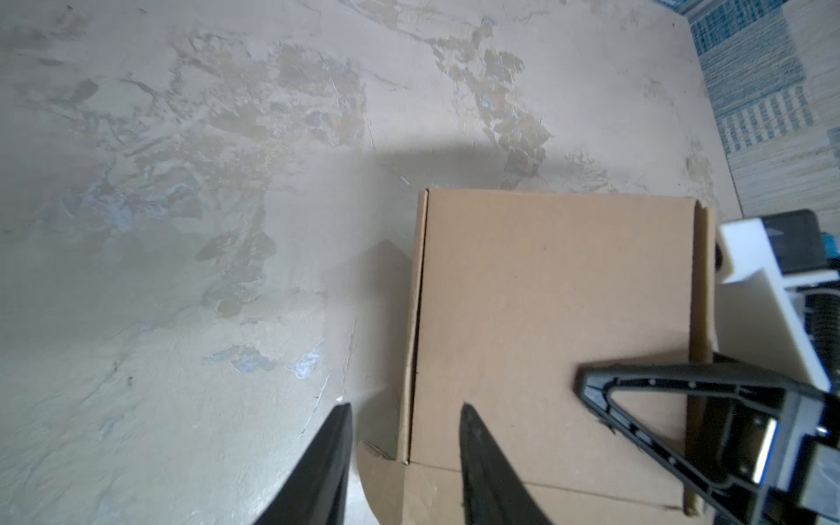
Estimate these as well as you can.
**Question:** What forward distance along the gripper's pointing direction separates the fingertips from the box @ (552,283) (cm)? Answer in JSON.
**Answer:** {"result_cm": 7.9}

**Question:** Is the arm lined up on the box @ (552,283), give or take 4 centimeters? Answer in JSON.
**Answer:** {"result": false}

